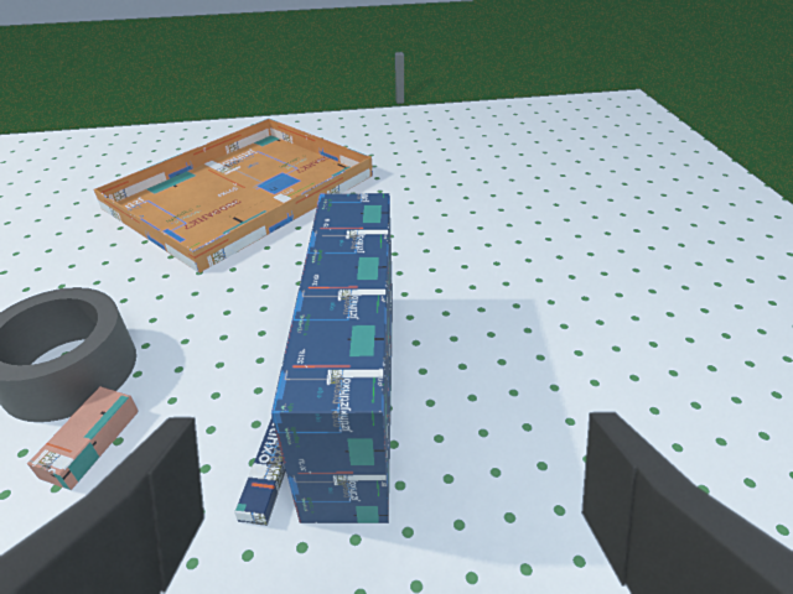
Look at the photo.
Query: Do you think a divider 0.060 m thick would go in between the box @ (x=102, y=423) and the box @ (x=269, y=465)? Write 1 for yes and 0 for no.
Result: 1
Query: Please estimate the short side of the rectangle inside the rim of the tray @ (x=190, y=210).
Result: 0.197 m
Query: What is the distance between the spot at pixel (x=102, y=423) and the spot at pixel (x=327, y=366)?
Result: 0.202 m
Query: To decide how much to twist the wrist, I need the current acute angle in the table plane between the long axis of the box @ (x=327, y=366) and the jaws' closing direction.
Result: 89 deg
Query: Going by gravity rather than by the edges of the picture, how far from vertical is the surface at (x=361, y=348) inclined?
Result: 90 deg
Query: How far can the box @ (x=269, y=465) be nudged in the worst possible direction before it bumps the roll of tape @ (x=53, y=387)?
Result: 0.138 m
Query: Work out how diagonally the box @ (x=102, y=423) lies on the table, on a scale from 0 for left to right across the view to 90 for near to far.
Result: 71 deg
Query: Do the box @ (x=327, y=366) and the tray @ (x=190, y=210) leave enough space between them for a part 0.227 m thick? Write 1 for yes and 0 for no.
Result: 0
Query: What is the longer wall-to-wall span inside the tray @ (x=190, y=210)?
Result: 0.260 m
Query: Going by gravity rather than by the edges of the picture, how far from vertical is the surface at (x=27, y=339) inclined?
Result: 0 deg
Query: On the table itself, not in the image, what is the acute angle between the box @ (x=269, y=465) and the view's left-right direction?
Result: 82 deg
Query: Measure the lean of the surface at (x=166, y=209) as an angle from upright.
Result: 90 deg
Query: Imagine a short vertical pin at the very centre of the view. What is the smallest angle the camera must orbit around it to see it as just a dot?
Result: 50 deg
